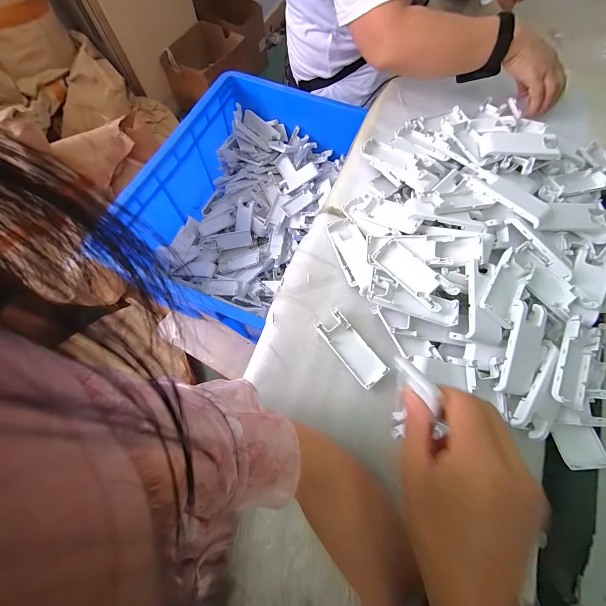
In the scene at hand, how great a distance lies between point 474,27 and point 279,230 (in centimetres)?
46.6

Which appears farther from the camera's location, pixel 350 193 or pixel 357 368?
pixel 350 193

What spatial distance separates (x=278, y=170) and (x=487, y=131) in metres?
0.457

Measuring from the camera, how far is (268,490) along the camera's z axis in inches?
7.97

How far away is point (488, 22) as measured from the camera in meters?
0.401

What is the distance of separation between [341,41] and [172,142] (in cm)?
43.0

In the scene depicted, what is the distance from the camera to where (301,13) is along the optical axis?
0.574 m

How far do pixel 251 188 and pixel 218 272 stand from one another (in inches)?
9.00

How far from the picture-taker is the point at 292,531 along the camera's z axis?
0.949 feet

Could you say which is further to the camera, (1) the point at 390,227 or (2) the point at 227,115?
(2) the point at 227,115

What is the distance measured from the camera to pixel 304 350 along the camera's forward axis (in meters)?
0.349

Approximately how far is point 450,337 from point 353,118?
0.538 meters

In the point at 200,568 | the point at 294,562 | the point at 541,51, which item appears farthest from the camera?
the point at 541,51

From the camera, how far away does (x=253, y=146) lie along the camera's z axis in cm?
67.0

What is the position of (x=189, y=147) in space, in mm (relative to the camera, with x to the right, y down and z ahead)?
(-249, -341, 581)

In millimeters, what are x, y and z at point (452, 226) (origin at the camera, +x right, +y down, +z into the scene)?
(197, -101, 350)

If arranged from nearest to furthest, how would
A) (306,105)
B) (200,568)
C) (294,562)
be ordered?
(200,568), (294,562), (306,105)

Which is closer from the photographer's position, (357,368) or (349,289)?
(357,368)

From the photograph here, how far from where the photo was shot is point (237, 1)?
137.0 centimetres

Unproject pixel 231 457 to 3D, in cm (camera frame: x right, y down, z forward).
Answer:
(-4.8, 10.5, 18.0)

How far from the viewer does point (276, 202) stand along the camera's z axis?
638 millimetres

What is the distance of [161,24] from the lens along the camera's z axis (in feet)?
4.318

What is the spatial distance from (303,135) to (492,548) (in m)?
0.758
